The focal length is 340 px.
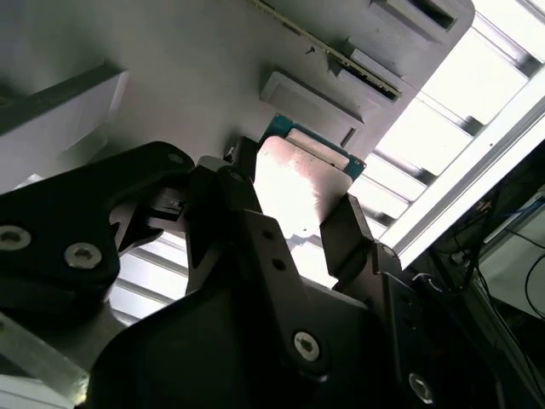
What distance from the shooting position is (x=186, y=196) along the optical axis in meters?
0.109

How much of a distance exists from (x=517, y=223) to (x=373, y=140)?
44.37 inches

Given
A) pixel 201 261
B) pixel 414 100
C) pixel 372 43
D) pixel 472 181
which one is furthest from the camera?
pixel 472 181

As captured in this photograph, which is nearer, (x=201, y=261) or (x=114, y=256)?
(x=114, y=256)

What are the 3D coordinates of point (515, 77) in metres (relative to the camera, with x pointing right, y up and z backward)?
(0.134, 0.068, -0.184)

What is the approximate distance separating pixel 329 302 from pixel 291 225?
7.4cm

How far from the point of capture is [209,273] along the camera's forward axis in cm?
9.6

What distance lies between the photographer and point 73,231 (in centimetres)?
7.0

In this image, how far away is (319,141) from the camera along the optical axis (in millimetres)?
141

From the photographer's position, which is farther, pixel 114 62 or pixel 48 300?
pixel 114 62

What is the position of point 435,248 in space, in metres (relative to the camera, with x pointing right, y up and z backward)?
(0.567, -0.161, -1.160)

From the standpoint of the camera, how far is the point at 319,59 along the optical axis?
17.5 cm

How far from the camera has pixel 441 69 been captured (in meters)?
0.182

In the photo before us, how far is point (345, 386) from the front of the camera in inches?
2.63

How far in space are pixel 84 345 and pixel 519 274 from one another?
1.467 meters

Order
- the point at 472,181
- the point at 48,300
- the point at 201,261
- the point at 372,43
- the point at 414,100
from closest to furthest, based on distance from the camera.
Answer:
the point at 48,300 < the point at 201,261 < the point at 372,43 < the point at 414,100 < the point at 472,181

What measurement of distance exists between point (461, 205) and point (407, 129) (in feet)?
0.234

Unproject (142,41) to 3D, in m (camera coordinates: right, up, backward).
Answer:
(-0.066, 0.083, -0.173)

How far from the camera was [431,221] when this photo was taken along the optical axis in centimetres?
23.7

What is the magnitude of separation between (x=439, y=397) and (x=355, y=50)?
0.136 m

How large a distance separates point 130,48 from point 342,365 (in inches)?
7.01

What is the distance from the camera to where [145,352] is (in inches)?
2.25

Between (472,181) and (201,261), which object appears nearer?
(201,261)
